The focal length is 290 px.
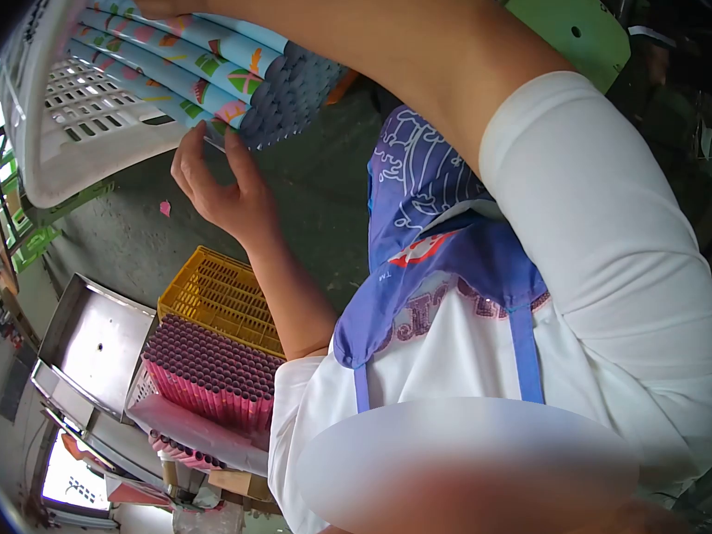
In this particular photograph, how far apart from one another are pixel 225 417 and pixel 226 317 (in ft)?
1.50

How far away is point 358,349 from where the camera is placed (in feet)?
0.76

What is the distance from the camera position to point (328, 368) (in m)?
0.25

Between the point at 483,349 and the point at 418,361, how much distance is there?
0.05m

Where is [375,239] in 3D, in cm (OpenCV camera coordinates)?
(3.1, -4.4, 45.0)

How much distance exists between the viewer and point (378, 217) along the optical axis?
1.431 ft

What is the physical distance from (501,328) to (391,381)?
3.58 inches

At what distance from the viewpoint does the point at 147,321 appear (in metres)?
1.82

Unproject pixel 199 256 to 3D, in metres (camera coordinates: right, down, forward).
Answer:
(-0.773, -0.054, 1.255)

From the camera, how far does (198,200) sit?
234mm

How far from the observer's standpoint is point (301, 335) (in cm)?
36.9

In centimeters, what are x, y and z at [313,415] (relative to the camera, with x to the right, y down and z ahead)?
(-4.0, 13.1, 22.6)

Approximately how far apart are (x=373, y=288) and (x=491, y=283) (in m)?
0.12

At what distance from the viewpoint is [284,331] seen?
37.6 centimetres

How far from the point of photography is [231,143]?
0.776ft

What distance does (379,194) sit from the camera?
0.42 m
